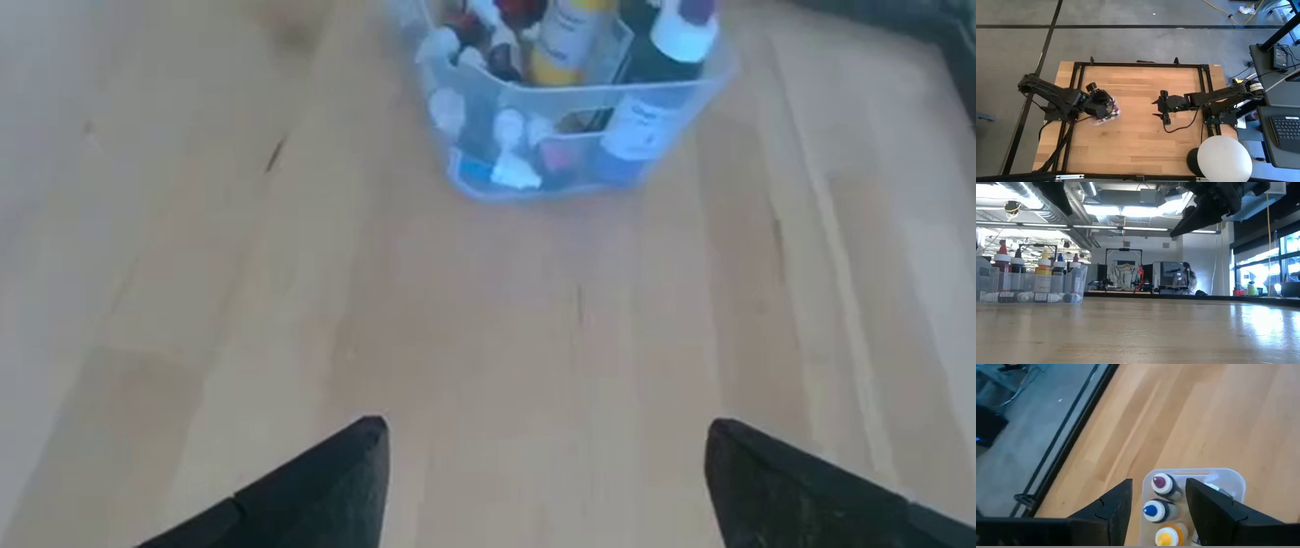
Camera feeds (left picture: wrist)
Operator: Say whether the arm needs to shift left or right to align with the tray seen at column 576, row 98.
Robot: Right.
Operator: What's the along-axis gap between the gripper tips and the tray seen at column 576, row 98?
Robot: Around 20.5 cm.
